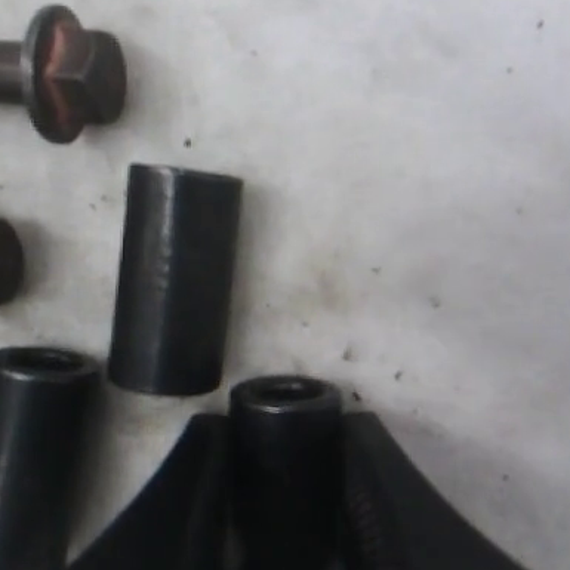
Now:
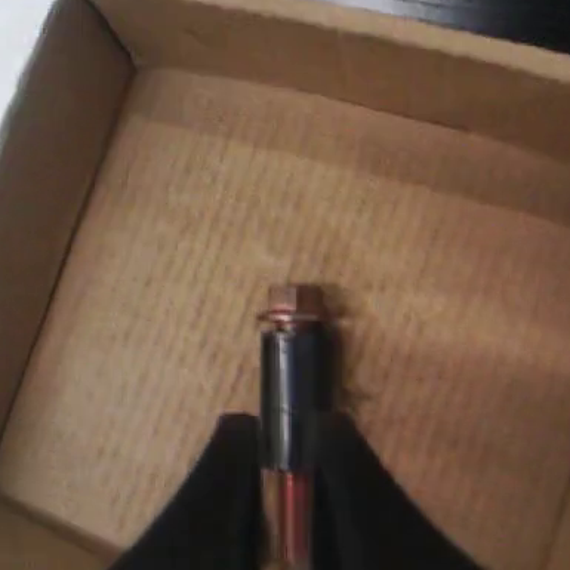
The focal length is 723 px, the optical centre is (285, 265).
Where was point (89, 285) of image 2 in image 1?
out of view
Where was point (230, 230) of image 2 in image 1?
out of view
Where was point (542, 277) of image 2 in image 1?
out of view
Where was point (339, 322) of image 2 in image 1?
out of view
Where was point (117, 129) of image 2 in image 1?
out of view
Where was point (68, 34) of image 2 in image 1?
out of view
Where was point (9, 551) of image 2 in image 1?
out of view
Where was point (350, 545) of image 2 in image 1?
on the gripper
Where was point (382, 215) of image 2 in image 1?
out of view
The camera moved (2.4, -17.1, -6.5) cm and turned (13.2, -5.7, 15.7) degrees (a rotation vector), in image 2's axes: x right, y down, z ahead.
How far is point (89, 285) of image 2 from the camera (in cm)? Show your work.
In image 1: out of view, so can't triangulate
Depth ≈ 21.2 cm
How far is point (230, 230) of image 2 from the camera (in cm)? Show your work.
In image 1: out of view, so can't triangulate
Depth ≈ 20.7 cm
